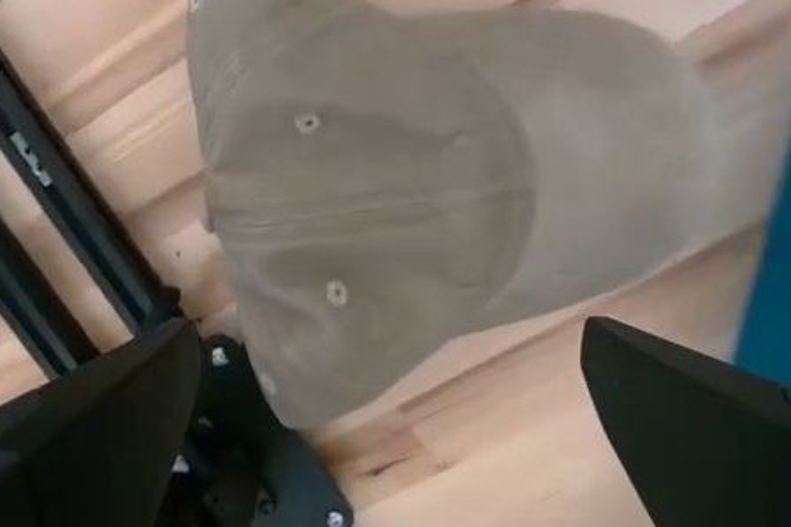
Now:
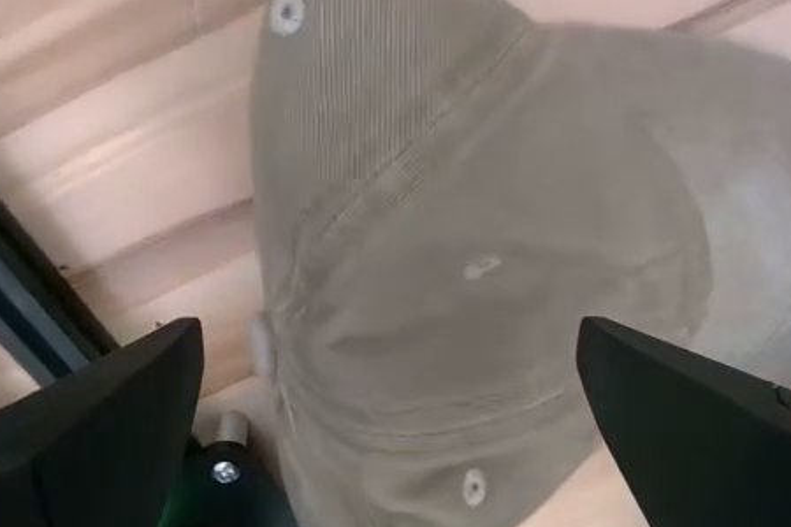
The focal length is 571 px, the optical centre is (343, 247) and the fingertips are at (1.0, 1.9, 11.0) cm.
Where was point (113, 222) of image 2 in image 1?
[147, 179]
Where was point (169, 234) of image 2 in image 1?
[179, 186]
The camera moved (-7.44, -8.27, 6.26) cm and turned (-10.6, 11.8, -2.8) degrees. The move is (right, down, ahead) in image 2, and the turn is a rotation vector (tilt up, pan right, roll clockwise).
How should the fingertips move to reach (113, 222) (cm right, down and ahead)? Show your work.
In image 1: (147, 179)
Lens distortion: small
Corrected for the turn = (147, 179) rotated by (10.6, -11.8, 2.8) degrees = (-3, 40)
Disparity in y = 40 - 222 = -182 px
Pixels from centre = 40 - 247 = -207 px
Depth = (focal length * move down - pixels from centre * move ahead) / disparity = (571 * (-8.27) - (-207) * 6.26) / (-182) = (-4722.17 - (-1295.82)) / (-182) = -3426.35 / (-182) = 18.8 cm
Right of the camera = (x - centre x) * depth / focal length = (113 - 343) * 18.8 / 571 = -7.6 cm
Down from the camera = (y - centre y) * depth / focal length = (222 - 247) * 18.8 / 571 = -0.8 cm
From the fingertips = (right, down, depth) - fingertips = (-7.6, -0.8, 18.8) - (1.0, 1.9, 11.0) = (-8.6, -2.7, 7.8) cm
Would the fingertips close on that exact spot? no
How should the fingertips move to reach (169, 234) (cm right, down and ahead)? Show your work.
In image 1: (179, 186)
Lens distortion: small
Corrected for the turn = (179, 186) rotated by (10.6, -11.8, 2.8) degrees = (38, 52)
Disparity in y = 52 - 234 = -182 px
Pixels from centre = 52 - 247 = -195 px
Depth = (focal length * move down - pixels from centre * move ahead) / disparity = (571 * (-8.27) - (-195) * 6.26) / (-182) = (-4722.17 - (-1220.7)) / (-182) = -3501.47 / (-182) = 19.2 cm
Right of the camera = (x - centre x) * depth / focal length = (169 - 343) * 19.2 / 571 = -5.9 cm
Down from the camera = (y - centre y) * depth / focal length = (234 - 247) * 19.2 / 571 = -0.4 cm
From the fingertips = (right, down, depth) - fingertips = (-5.9, -0.4, 19.2) - (1.0, 1.9, 11.0) = (-6.9, -2.3, 8.2) cm
Would the fingertips close on that exact spot? no
